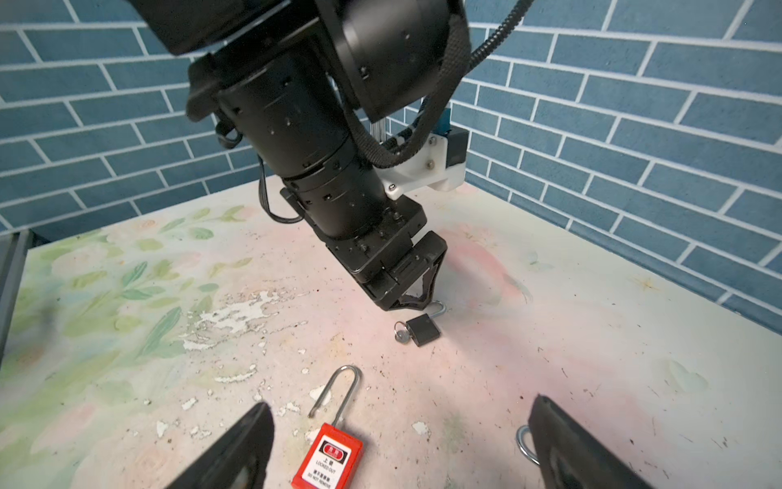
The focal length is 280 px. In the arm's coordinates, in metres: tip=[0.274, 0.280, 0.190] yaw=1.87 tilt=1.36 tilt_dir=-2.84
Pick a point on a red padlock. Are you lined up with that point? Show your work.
Red padlock: at (328, 459)
Spot straight below the gripper: below the picture
Gap right in the picture ≈ -0.050 m
Gap up in the picture ≈ 0.034 m
Picture right, in the arm's axes = (cos(yaw), sin(yaw)) = (cos(1.87), sin(1.87)) = (-0.295, 0.956)
Picture up, in the arm's axes = (-sin(yaw), cos(yaw)) = (-0.956, -0.295)
Move = gap right · picture right + gap up · picture up = -0.050 · (-0.295, 0.956) + 0.034 · (-0.956, -0.295) = (-0.018, -0.058) m
Target = tip + move = (0.274, 0.280) + (-0.018, -0.058) = (0.256, 0.222) m
Length of the move = √((-0.018)² + (-0.058)²) = 0.061 m
Lined up (within 0.02 m)? 0.061 ≥ 0.02, so no
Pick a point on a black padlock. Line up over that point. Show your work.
Black padlock: at (422, 329)
Spot straight below the gripper: below the picture
Gap right in the picture ≈ 0.036 m
Gap up in the picture ≈ 0.158 m
Picture right, in the arm's axes = (cos(yaw), sin(yaw)) = (cos(1.87), sin(1.87)) = (-0.295, 0.956)
Picture up, in the arm's axes = (-sin(yaw), cos(yaw)) = (-0.956, -0.295)
Move = gap right · picture right + gap up · picture up = 0.036 · (-0.295, 0.956) + 0.158 · (-0.956, -0.295) = (-0.162, -0.012) m
Target = tip + move = (0.274, 0.280) + (-0.162, -0.012) = (0.112, 0.268) m
Length of the move = √((-0.162)² + (-0.012)²) = 0.162 m
Lined up before the move (within 0.02 m)? 0.162 ≥ 0.02, so no
